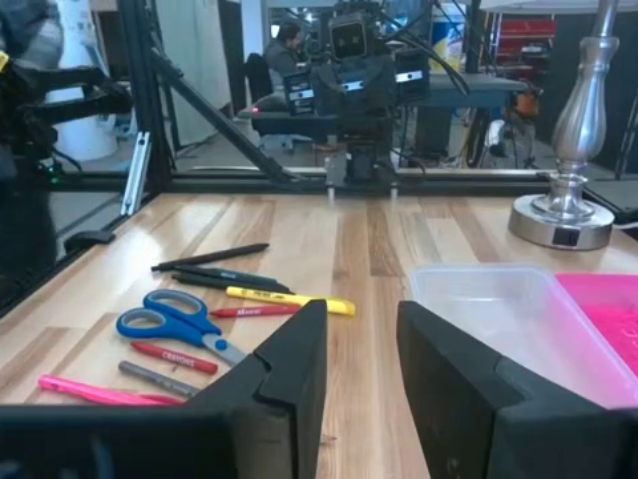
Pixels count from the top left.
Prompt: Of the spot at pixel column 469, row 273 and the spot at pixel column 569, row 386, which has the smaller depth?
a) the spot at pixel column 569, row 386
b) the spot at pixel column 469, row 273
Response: a

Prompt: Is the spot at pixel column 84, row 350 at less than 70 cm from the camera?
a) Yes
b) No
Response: a

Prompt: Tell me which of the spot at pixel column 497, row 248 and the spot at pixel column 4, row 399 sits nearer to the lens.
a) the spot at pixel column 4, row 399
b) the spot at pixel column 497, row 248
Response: a

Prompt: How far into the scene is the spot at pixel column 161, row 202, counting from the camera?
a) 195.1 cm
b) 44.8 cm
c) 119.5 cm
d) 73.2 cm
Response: d

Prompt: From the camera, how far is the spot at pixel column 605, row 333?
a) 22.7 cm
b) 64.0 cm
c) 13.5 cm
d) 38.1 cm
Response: d

